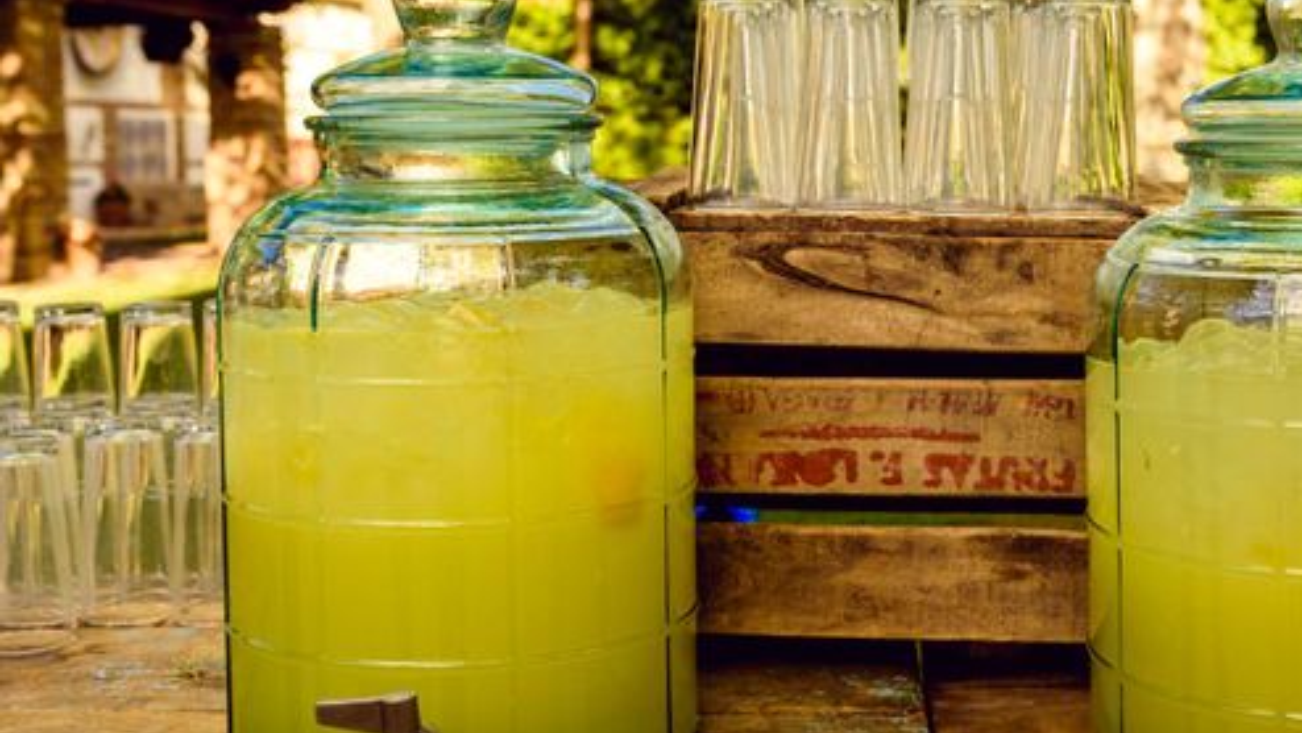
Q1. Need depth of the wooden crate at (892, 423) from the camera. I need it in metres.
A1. 1.63

